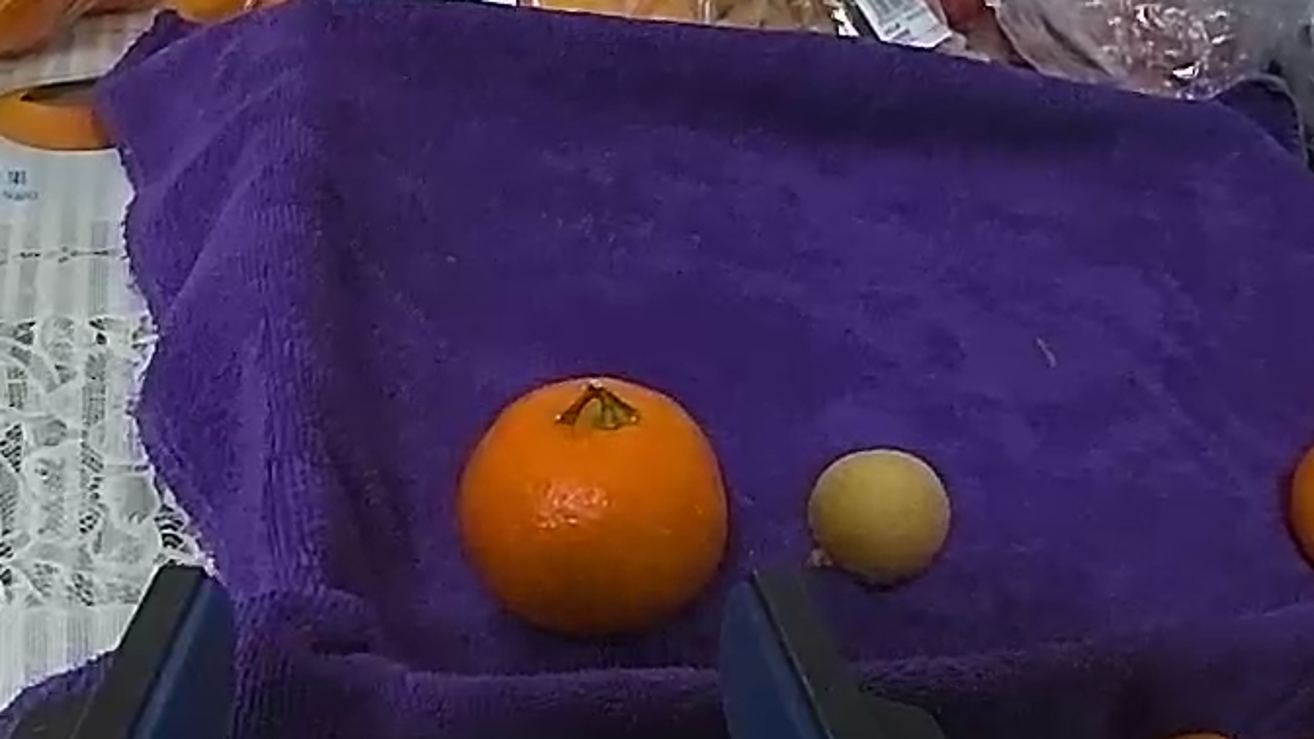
Q: Suppose the small yellowish fruit @ (876, 513) gets flicked horizontally so it leaves the picture as soon as possible. Does it go left or right?
A: right
Q: Would the small yellowish fruit @ (876, 513) be left of centre in a horizontally flipped copy of this image?
A: yes
